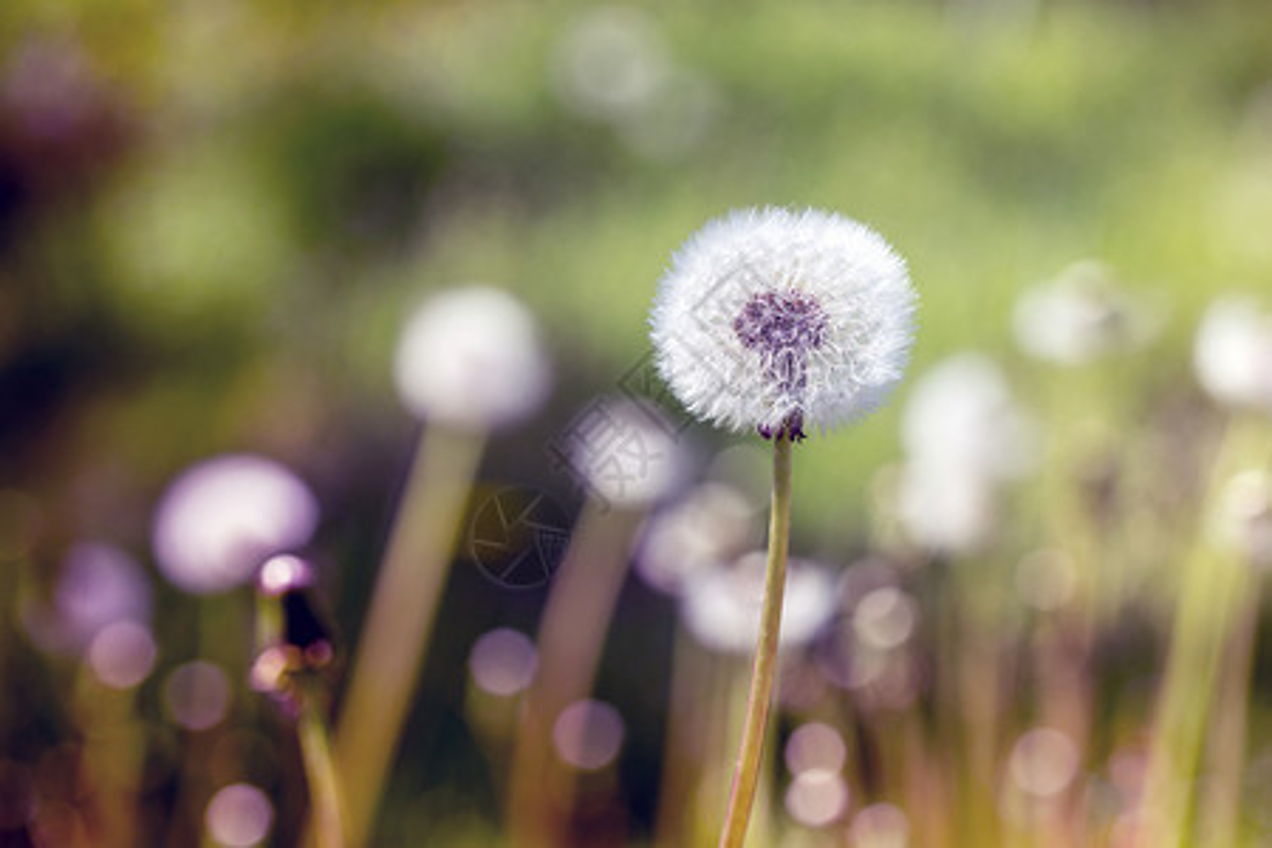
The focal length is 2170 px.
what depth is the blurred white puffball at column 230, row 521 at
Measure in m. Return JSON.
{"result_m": 0.603}
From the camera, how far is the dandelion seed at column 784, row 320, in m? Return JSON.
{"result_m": 0.342}
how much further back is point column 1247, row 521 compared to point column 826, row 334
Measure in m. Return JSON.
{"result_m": 0.165}
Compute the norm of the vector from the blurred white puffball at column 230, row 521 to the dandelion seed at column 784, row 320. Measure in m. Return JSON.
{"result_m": 0.298}
